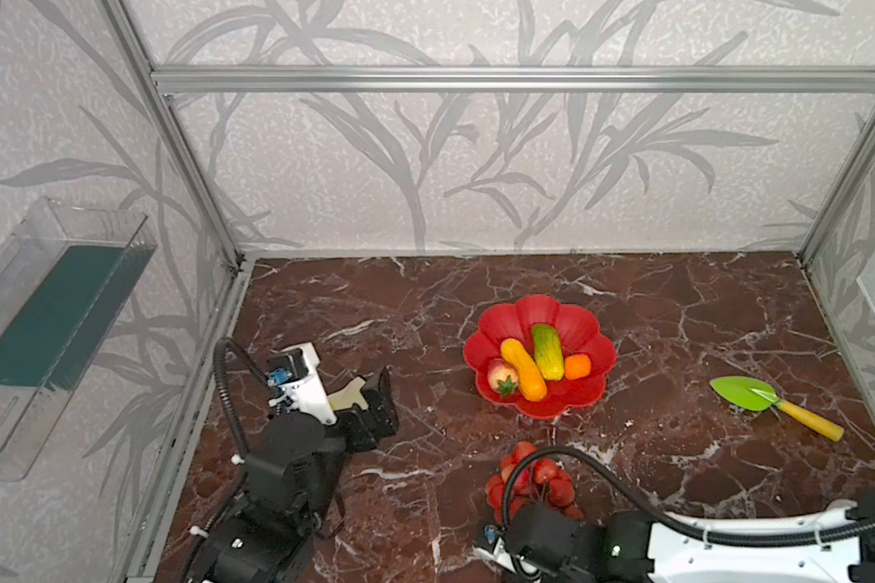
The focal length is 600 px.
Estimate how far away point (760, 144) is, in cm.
109.2
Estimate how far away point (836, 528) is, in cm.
47.1
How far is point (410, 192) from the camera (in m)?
1.163
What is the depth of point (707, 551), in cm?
52.7
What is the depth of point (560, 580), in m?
0.681
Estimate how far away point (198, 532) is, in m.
0.559
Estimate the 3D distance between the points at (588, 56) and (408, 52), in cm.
28.6
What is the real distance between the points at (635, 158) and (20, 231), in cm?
93.3
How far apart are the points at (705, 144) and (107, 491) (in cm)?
112.5
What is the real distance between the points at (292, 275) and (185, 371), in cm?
26.4
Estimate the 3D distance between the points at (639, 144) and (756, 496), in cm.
62.2
